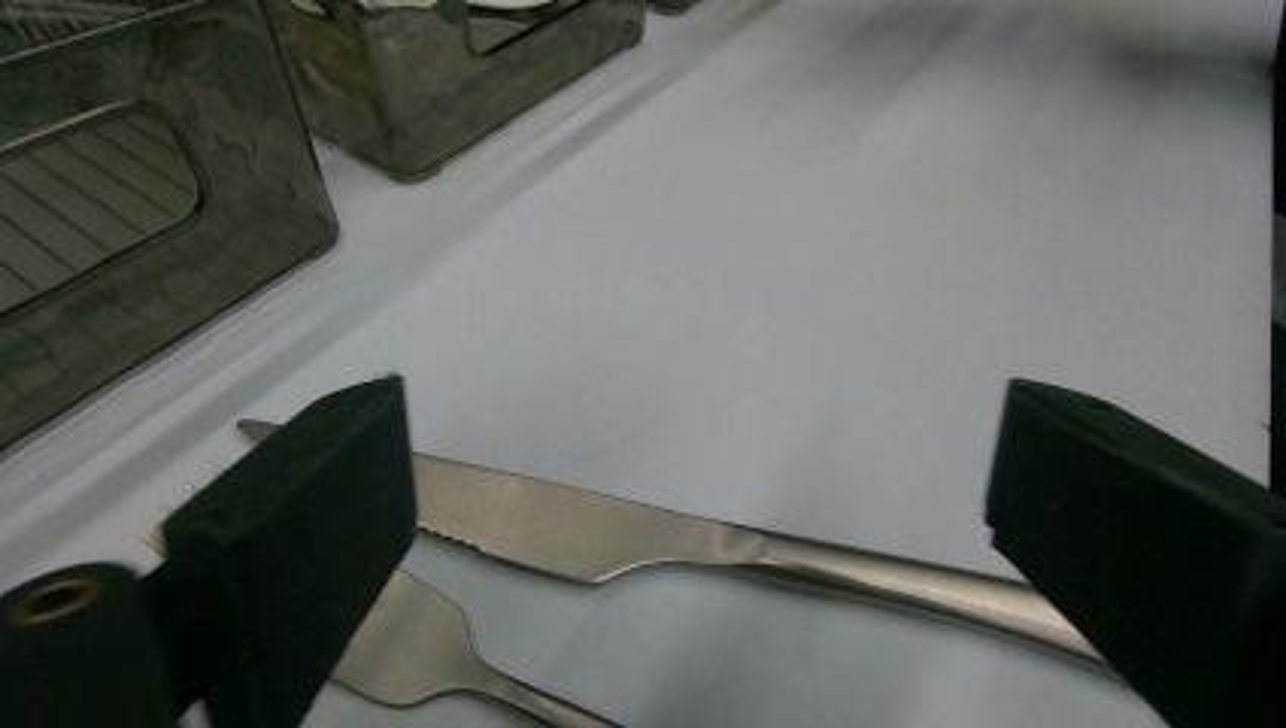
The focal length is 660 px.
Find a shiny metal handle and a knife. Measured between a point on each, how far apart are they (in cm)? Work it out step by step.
Shiny metal handle: pixel (981, 599), depth ≈ 14.6 cm
Knife: pixel (577, 535), depth ≈ 15.0 cm
Offset in the image plane ≈ 9.1 cm
Depth offset = 15.0 - 14.6 = 0.4 cm
Distance = sqrt(offset in the image plane^2 + depth offset^2) = sqrt(9.1^2 + 0.4^2) = 9.1 cm
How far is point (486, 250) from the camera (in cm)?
21.1
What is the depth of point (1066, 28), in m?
0.35
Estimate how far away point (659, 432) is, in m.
0.17
